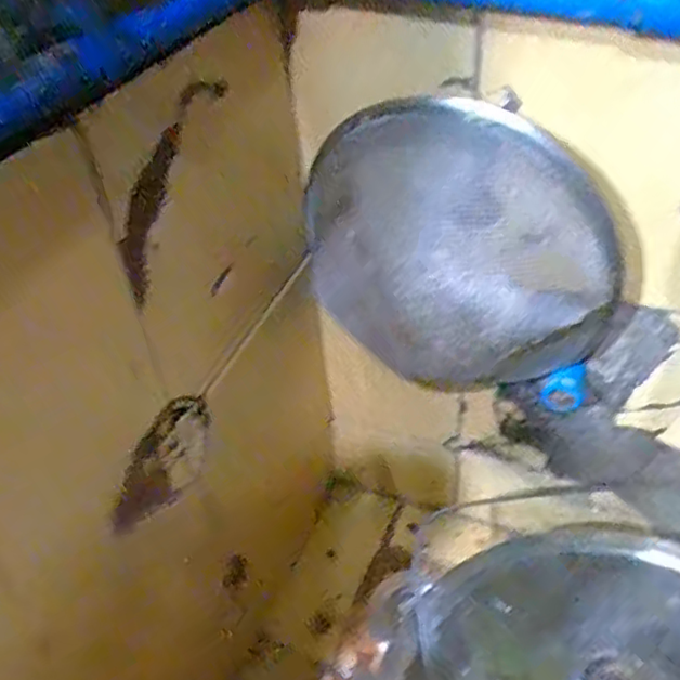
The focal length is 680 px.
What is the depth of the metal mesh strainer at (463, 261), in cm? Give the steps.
Endpoints: (307, 244), (619, 244)
True size ≈ 20.8 cm
Size in the image = 619 - 307 = 312 px
Depth = focal length × true size / size in the image = 680 × 20.8 / 312 = 45.3 cm
